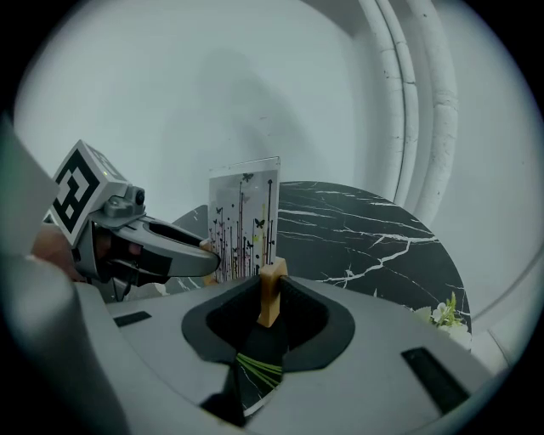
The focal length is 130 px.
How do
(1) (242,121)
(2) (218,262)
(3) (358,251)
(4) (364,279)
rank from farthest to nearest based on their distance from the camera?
(1) (242,121) > (3) (358,251) > (4) (364,279) > (2) (218,262)

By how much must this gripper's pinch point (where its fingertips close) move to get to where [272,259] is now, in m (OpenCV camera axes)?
(0.007, -0.014, 0.004)

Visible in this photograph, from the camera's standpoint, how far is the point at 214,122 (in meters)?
0.416

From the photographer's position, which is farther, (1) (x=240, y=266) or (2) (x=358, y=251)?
(2) (x=358, y=251)

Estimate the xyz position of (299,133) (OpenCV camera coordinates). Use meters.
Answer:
(0.124, -0.371, 0.518)

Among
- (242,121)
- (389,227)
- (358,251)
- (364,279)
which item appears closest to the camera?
(364,279)

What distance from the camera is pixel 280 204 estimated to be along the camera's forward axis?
0.392 m

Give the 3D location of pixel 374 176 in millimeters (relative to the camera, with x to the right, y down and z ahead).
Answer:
(621, -240, 644)

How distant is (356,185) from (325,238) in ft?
2.298

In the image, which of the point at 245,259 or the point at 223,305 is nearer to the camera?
the point at 223,305

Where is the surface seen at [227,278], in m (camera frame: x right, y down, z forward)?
(-0.048, 0.067, 0.125)

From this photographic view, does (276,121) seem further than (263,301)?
Yes

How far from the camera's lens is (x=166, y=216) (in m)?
0.515

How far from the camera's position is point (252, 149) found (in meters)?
0.506

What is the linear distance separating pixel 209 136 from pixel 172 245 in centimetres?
50.8

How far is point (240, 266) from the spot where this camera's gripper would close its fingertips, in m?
0.024

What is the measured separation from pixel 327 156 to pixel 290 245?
0.569 m

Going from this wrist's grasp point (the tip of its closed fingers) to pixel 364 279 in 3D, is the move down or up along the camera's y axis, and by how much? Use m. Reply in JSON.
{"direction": "down", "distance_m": 0.039}

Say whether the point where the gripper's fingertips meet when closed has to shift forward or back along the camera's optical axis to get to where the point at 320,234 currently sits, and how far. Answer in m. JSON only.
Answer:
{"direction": "forward", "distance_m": 0.143}

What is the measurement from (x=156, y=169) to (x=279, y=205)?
53.7cm

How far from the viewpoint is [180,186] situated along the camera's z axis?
19.14 inches

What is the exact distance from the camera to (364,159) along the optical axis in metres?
0.655

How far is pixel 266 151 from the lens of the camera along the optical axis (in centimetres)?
52.4

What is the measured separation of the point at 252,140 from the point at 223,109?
0.578ft

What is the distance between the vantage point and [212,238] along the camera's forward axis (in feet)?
0.439

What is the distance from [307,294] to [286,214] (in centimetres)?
26.8

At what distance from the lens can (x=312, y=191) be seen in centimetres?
42.6
